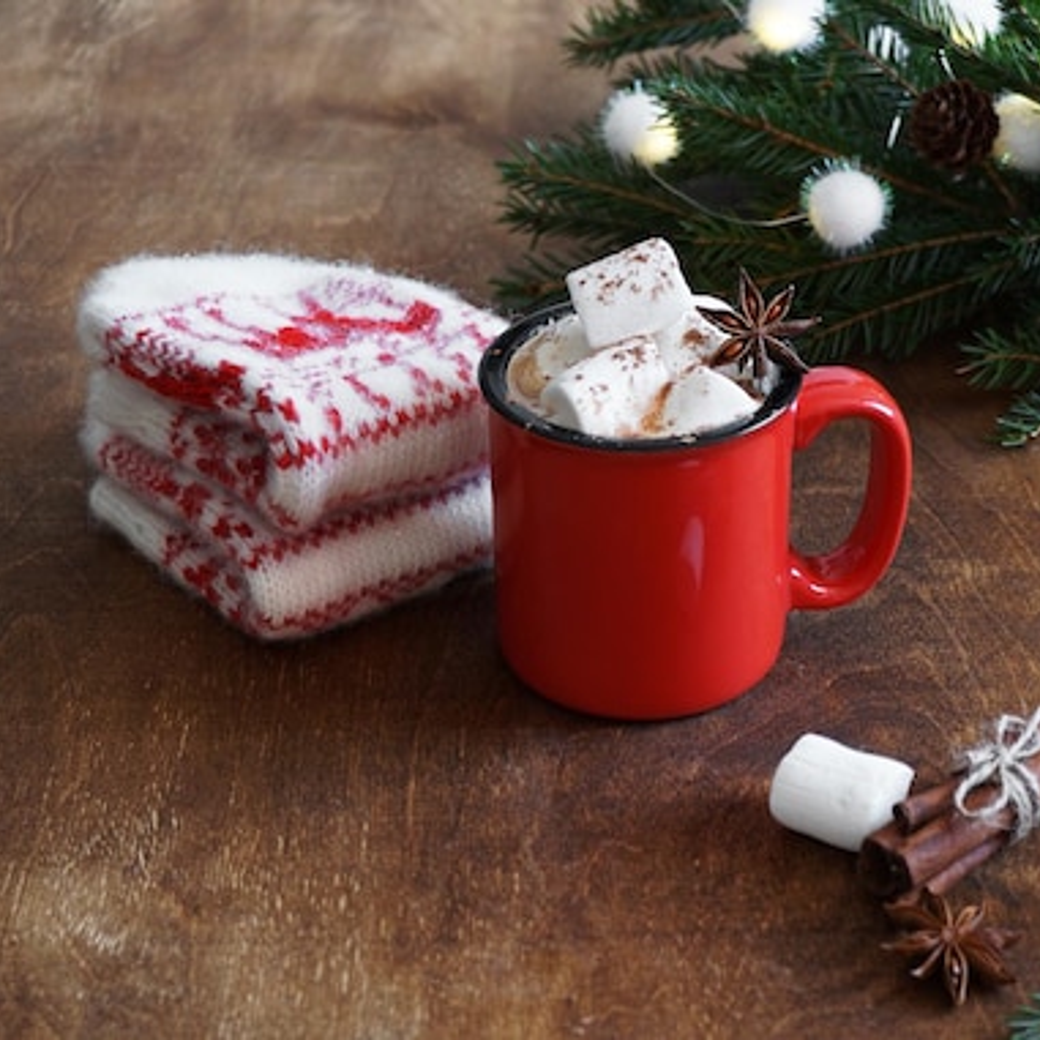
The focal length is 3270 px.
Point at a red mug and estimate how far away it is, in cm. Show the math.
Position in the image: (670, 541)
Edge pixels: (495, 596), (910, 470)
Size in pixels = √((910 − 495)² + (596 − 470)²) = 434 px
True size ≈ 12.0 cm
Distance = focal length × true size / size in pixels = 3270 × 12.0 / 434 = 90.4 cm
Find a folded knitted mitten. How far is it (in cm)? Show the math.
Position in the image: (290, 375)
Edge pixels: (77, 326), (481, 413)
Size in pixels = √((481 − 77)² + (413 − 326)²) = 413 px
True size ≈ 12.0 cm
Distance = focal length × true size / size in pixels = 3270 × 12.0 / 413 = 95.0 cm
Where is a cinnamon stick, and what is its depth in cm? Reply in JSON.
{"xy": [973, 833], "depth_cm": 85.5}
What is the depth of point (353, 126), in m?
1.314
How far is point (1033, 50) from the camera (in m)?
1.042
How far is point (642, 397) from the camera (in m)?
0.881
